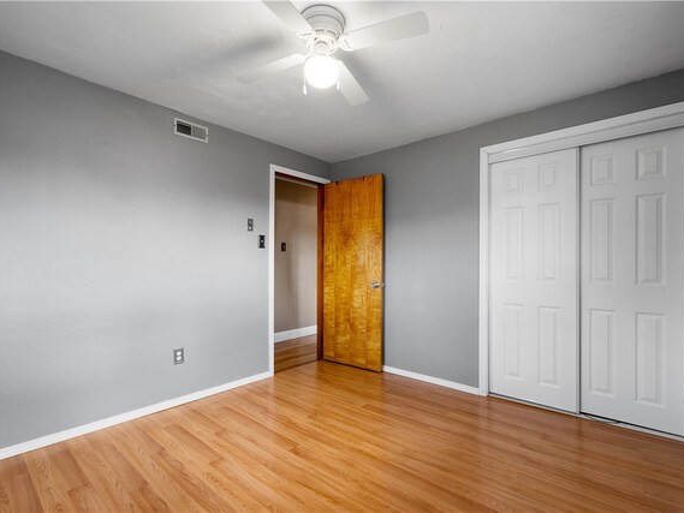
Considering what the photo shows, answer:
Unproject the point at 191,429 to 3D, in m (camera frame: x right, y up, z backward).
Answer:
(-1.07, -1.23, -2.47)

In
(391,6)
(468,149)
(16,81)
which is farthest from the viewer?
(468,149)

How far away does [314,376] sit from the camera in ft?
12.0

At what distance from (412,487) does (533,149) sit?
267cm

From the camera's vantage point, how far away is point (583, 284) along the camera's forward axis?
2.74 metres

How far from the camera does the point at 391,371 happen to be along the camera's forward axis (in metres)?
3.81

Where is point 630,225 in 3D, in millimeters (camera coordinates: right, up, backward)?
(2047, 223, -2539)

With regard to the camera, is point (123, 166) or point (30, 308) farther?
point (123, 166)

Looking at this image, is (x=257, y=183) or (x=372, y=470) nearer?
(x=372, y=470)

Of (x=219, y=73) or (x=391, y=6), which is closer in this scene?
(x=391, y=6)

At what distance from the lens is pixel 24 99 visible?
85.4 inches

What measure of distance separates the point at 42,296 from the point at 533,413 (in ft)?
11.9

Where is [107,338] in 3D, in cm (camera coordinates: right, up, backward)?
(-170, -59, -249)

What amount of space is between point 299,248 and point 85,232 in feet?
11.3

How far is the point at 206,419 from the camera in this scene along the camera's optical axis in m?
2.62

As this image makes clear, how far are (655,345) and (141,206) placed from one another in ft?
12.6

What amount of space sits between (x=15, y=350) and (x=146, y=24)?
6.82 feet

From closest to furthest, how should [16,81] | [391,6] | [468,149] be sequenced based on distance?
[391,6] → [16,81] → [468,149]

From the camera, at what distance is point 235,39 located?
6.57 ft

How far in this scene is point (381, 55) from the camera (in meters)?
2.15

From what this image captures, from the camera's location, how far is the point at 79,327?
2.36 meters

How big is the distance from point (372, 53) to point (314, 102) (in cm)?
77

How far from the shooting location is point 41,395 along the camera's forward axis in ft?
7.21
